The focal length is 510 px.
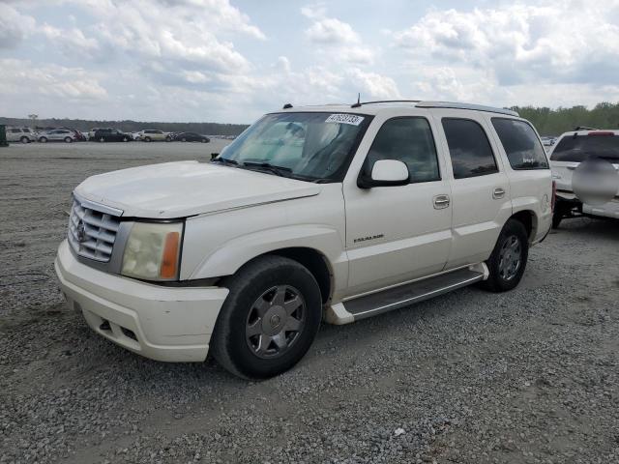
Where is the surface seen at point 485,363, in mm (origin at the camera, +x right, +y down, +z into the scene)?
(1299, 977, 3754)

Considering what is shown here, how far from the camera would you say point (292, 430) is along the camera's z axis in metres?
2.90

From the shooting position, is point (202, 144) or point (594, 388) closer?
point (594, 388)

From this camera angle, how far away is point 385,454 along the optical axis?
271 centimetres

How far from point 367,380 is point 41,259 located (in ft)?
14.3

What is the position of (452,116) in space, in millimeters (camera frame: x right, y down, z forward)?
(1303, -1056, 4633)

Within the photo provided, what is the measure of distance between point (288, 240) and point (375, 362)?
1.21 meters

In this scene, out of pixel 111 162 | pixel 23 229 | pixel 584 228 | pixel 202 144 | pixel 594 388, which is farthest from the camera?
pixel 202 144

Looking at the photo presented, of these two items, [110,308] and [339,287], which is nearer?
[110,308]

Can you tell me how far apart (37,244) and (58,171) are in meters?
12.2

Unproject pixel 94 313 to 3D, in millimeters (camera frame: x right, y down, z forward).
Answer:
(-1332, 506, 3141)

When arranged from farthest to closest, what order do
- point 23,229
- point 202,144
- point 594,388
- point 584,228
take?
1. point 202,144
2. point 584,228
3. point 23,229
4. point 594,388

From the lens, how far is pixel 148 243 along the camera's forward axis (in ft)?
9.50

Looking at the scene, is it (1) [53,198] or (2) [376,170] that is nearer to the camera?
(2) [376,170]

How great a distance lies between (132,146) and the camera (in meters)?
46.2

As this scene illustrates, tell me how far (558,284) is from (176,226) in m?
4.68

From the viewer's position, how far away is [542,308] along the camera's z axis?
16.4 feet

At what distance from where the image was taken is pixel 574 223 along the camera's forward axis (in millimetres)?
9891

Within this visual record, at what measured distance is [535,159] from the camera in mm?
5574

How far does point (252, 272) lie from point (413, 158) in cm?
181

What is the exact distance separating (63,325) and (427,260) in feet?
9.96

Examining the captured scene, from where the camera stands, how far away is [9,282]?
5.07m

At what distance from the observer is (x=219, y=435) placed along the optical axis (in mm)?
2832
